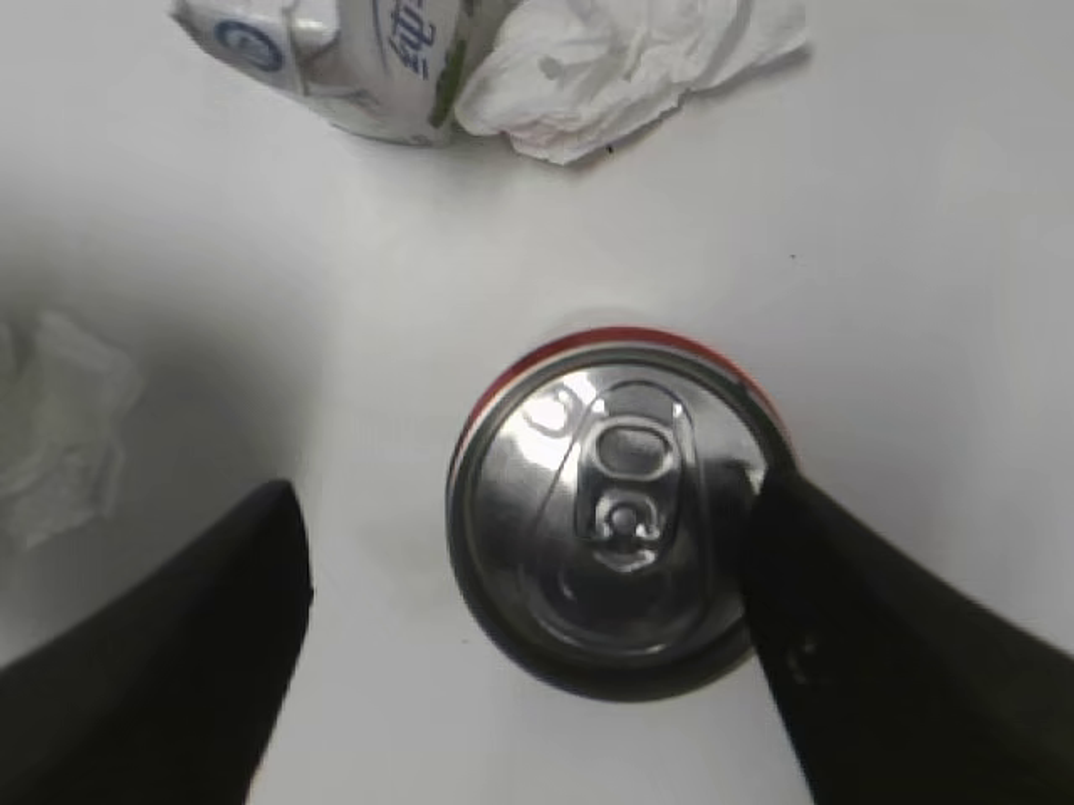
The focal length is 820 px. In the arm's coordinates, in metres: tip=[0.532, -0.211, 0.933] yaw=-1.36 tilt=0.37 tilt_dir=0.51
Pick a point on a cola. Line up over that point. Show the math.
Cola: at (608, 508)
Where the gripper would land: (533, 541)
Error right in the picture ≈ 0.011 m
Error up in the picture ≈ 0.005 m
Picture right, in the arm's axes = (cos(yaw), sin(yaw)) = (cos(-1.36), sin(-1.36)) = (0.209, -0.978)
Picture up, in the arm's axes = (-sin(yaw), cos(yaw)) = (0.978, 0.209)
Move = error right × picture right + error up × picture up = 0.011 × (0.209, -0.978) + 0.005 × (0.978, 0.209) = (0.007, -0.010) m
New position = tip + move = (0.532, -0.211) + (0.007, -0.010) = (0.539, -0.221) m
Length of the move = √(0.007² + (-0.010)²) = 0.012 m
Lined up before the move (within 0.02 m)? 0.012 < 0.02, so yes
